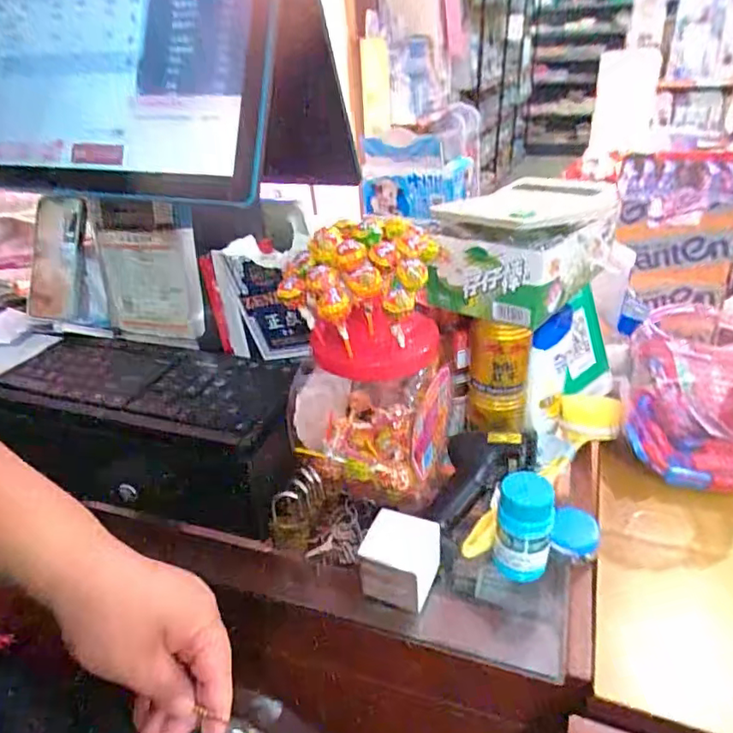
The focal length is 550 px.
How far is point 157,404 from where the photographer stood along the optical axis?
0.55 metres

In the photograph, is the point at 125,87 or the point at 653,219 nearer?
the point at 125,87

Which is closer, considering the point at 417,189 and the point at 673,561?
the point at 673,561

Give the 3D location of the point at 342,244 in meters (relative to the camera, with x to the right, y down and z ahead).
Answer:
(-0.020, -0.099, 0.450)

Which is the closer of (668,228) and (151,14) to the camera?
(151,14)

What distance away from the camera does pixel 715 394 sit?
577 millimetres

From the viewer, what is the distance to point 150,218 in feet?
1.87

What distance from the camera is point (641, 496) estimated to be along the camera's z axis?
570 millimetres

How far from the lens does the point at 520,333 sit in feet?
1.79

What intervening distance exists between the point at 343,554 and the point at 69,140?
1.569 ft

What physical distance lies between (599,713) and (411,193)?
639 millimetres

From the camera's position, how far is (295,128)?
1.980 feet

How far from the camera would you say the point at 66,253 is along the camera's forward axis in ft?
2.33

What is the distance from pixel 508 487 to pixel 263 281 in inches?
11.92

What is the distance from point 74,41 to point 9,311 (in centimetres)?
34.3

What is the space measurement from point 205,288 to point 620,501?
498mm

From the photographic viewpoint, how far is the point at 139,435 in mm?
538

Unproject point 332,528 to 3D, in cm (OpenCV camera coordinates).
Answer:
(-3.3, 15.9, 54.3)

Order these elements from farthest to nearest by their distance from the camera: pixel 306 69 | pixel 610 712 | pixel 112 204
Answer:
pixel 112 204 → pixel 306 69 → pixel 610 712

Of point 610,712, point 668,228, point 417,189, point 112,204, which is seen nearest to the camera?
point 610,712

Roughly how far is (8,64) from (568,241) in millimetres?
576

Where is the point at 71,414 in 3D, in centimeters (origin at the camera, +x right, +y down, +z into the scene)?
(-29.2, 4.8, 54.8)

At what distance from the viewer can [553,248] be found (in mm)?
508
